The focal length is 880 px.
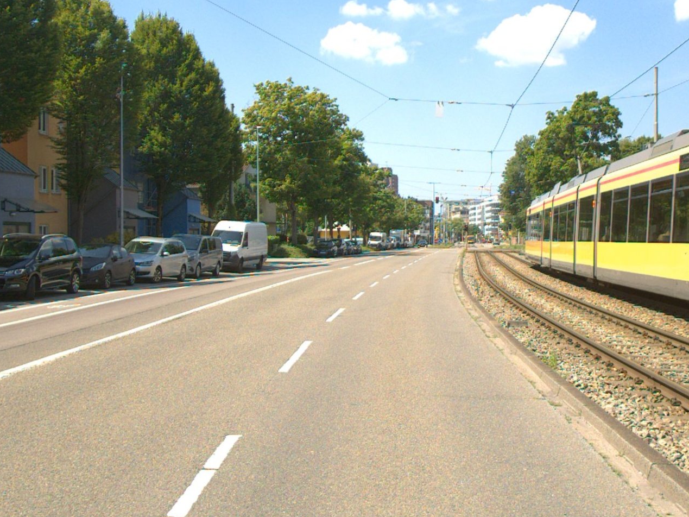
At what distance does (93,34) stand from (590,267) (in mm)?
24994

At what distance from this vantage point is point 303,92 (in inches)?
3000

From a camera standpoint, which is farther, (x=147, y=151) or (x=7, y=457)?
(x=147, y=151)

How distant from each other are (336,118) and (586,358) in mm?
69737

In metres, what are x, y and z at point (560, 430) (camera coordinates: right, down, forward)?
(1.72, 1.31, 6.96)

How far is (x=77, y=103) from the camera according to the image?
130ft

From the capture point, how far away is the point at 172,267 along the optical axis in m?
36.4

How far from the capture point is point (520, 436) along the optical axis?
22.4 feet

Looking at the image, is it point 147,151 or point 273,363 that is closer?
point 273,363

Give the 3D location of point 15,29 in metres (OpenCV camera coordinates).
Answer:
(-10.66, -7.08, 28.77)

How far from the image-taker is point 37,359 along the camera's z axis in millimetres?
11052

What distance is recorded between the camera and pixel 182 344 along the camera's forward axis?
12.6m

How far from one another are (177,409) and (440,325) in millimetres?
8207

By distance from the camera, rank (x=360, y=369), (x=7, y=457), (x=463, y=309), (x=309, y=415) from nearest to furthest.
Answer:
(x=7, y=457)
(x=309, y=415)
(x=360, y=369)
(x=463, y=309)

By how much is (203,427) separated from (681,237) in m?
11.8

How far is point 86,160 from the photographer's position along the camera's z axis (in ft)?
131

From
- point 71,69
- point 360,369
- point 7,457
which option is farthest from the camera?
point 71,69

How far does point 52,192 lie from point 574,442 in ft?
134

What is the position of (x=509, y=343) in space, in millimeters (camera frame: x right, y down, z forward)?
(2396, 1174, 12680)

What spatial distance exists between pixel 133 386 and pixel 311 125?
69.9 meters

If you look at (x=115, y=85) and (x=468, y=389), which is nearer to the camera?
(x=468, y=389)

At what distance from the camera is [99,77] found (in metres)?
38.9

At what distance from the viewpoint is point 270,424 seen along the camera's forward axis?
285 inches
